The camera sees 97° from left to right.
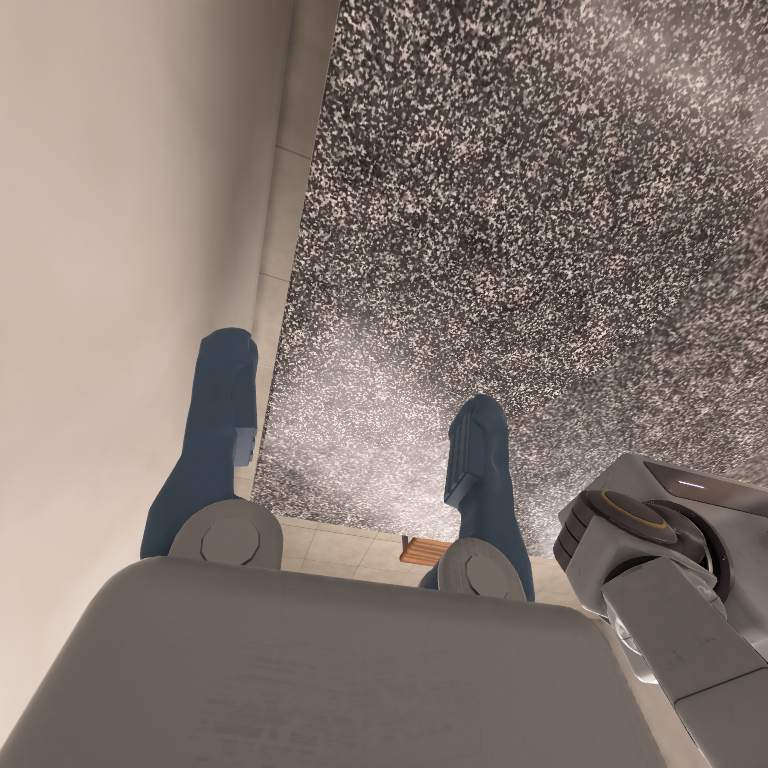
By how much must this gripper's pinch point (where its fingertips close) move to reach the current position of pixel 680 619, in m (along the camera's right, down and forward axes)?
(0.208, 0.158, 0.105)

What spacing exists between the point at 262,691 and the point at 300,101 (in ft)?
5.152

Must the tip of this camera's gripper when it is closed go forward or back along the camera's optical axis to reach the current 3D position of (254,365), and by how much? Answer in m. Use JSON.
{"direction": "back", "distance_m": 0.021}

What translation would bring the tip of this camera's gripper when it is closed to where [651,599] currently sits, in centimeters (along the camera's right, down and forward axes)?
(20.7, 16.0, 12.9)

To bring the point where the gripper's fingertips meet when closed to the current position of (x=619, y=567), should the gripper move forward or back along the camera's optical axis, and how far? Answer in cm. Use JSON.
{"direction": "forward", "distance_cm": 16.8}

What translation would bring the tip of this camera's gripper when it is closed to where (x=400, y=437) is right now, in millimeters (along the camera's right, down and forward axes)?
(51, 140, 770)

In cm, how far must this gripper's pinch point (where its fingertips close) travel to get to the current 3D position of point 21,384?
52.6

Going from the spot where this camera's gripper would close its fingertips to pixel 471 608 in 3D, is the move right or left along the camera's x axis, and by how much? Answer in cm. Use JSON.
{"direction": "right", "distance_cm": 2.0}

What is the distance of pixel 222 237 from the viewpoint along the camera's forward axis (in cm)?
96.4

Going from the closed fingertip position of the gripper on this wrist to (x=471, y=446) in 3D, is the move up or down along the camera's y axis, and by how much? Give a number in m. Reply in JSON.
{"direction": "down", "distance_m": 0.018}

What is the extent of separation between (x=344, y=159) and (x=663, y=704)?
5271mm

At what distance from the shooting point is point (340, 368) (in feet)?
2.489

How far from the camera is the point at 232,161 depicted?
2.932ft

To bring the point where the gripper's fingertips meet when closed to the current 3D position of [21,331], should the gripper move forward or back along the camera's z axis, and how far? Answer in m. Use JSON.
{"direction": "forward", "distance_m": 0.273}

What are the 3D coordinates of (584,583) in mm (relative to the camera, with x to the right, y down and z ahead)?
(184, 184, 311)

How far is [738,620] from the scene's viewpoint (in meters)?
0.305

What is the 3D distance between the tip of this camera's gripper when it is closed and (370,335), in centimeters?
59.8

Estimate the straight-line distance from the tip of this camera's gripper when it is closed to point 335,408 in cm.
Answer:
71.5

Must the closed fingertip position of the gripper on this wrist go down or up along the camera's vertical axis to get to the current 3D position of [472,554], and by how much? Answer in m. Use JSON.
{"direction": "down", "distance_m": 0.036}

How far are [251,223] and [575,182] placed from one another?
3.474ft
